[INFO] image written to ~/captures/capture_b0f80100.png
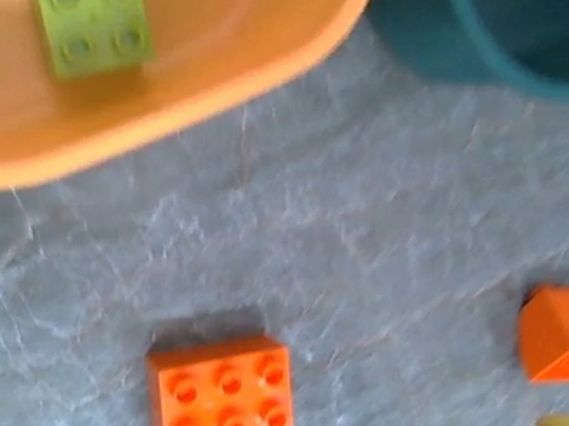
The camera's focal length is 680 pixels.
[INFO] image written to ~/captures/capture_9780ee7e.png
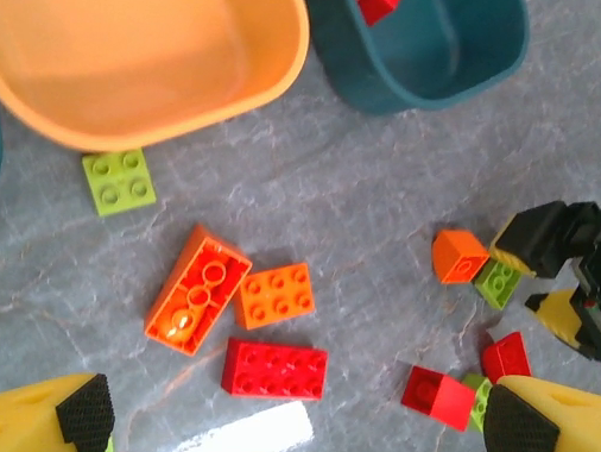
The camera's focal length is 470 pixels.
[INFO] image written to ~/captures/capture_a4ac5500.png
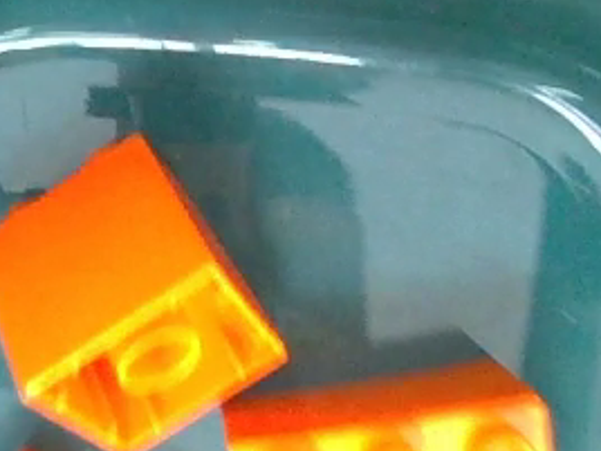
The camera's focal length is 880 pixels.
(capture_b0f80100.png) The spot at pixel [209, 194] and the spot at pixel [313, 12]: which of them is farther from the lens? spot at pixel [209, 194]
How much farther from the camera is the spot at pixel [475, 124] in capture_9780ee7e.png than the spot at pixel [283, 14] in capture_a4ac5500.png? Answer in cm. 27.9
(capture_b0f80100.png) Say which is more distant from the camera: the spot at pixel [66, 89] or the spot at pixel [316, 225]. spot at pixel [316, 225]
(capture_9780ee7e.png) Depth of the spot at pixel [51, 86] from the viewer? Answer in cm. 25.2
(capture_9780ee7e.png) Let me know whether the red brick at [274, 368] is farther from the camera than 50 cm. no
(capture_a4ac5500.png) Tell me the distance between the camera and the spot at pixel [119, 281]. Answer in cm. 11.8
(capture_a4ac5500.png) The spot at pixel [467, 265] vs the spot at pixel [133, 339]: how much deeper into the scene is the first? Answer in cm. 3.2
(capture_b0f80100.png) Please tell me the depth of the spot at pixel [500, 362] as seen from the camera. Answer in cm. 31.5
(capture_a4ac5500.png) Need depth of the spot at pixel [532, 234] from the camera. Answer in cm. 15.3
